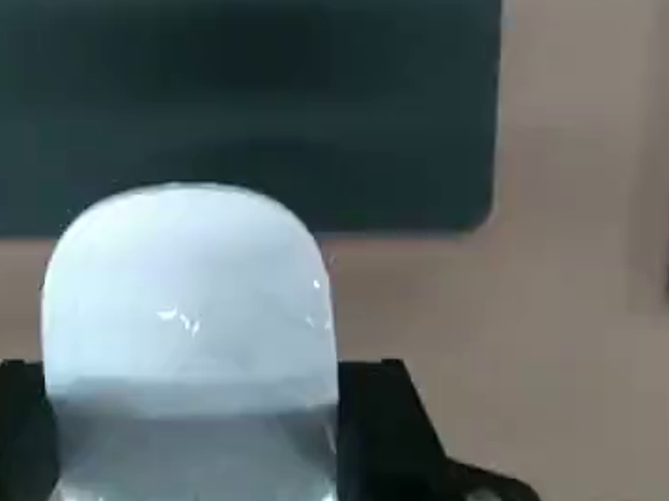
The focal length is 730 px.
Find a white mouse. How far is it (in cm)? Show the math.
Position in the image: (191, 356)
Edges: (47, 391), (337, 391)
Span in the image = 337 - 47 = 290 px
Real span ≈ 5.2 cm
Distance from the camera = focal length * real span / span in the image = 730 * 5.2 / 290 = 13.1 cm
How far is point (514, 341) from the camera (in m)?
0.245
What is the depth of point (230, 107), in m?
0.227
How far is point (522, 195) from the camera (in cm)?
22.9
